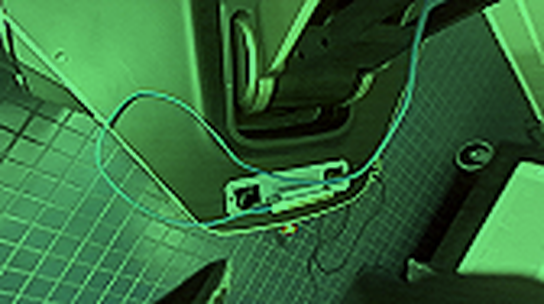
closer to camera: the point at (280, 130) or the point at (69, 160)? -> The point at (280, 130)
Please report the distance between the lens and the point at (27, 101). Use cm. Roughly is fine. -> ~56 centimeters
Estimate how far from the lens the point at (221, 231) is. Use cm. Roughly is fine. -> ~42 centimeters
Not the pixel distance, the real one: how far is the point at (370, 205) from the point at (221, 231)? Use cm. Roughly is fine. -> ~78 centimeters
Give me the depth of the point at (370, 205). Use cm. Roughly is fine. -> ~106 centimeters
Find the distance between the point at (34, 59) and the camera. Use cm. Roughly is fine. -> ~33 centimeters
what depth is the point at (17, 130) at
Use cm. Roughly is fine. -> ~56 centimeters
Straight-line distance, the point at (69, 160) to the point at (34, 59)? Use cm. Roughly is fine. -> ~34 centimeters
